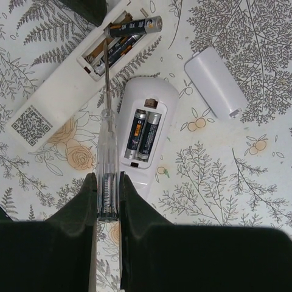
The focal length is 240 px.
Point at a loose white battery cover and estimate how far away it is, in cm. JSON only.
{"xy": [216, 82], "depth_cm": 19.4}
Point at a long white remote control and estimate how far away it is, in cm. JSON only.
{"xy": [60, 100], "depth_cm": 19.5}
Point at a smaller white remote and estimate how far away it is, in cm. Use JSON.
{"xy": [146, 130], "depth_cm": 20.1}
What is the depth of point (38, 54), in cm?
20.2
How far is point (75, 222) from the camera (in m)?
0.08
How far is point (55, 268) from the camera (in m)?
0.04
